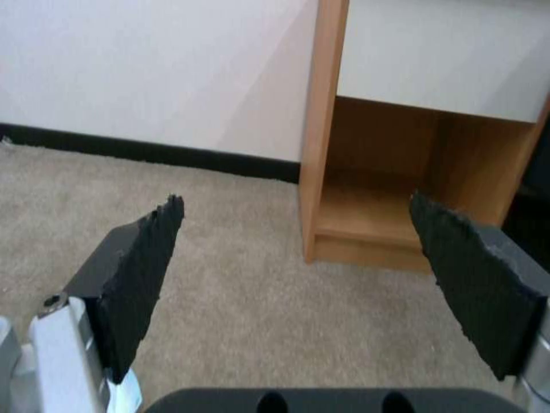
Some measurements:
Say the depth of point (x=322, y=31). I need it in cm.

58.9 cm

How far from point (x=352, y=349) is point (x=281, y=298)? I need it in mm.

144 mm

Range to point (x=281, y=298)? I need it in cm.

53.6 cm

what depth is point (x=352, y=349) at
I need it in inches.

18.5 in

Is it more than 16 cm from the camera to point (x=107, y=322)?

no

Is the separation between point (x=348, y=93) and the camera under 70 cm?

yes

